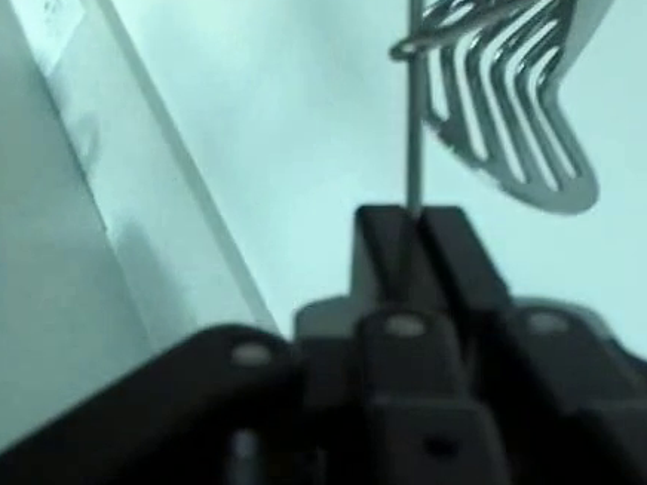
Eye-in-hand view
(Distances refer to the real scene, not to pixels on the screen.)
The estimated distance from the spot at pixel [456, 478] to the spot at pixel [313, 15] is 0.645m.
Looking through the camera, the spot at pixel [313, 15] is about 0.718m away.
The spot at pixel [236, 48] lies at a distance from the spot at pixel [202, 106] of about 0.055m.
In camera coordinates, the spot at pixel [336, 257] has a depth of 0.702m.
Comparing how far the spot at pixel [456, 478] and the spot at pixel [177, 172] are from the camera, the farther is the spot at pixel [177, 172].
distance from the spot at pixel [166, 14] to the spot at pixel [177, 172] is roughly 0.136m
